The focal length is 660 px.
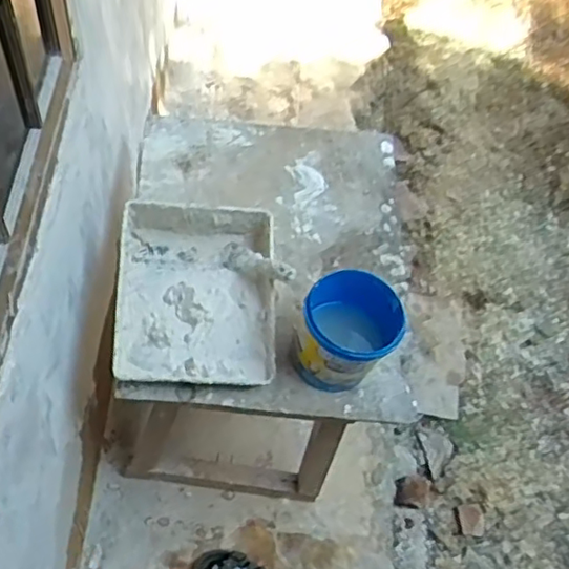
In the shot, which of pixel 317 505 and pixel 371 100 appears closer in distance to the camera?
pixel 317 505

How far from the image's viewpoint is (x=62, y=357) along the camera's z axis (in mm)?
1138

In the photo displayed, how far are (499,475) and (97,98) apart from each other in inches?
56.35

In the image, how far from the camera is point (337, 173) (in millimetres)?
1506

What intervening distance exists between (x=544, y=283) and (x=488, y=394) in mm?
496

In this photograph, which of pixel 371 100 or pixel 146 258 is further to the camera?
pixel 371 100

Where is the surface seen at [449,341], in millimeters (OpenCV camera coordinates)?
(504, 188, 2129)

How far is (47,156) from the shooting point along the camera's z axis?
1.023 meters

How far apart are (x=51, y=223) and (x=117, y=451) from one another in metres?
0.722

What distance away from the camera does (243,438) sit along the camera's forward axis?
162.3 centimetres

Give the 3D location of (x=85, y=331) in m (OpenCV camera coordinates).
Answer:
(-0.414, 0.097, 1.340)

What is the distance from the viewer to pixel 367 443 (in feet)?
5.642

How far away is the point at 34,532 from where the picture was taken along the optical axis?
1.032 m

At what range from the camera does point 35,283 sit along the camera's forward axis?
97.6cm

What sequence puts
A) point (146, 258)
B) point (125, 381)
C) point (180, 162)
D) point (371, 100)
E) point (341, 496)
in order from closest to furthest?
point (125, 381) → point (146, 258) → point (180, 162) → point (341, 496) → point (371, 100)

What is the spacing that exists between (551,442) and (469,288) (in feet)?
1.796

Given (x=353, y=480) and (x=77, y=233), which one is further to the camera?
(x=353, y=480)

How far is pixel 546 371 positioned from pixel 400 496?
65.6 cm

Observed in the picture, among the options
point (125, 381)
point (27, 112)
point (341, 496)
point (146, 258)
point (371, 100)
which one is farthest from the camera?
point (371, 100)

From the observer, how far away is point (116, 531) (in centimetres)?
146.8

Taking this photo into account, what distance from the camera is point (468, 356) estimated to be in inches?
82.33

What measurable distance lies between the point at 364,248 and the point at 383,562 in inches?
29.74

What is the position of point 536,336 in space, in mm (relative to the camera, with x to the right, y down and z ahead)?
(783, 177, 2194)
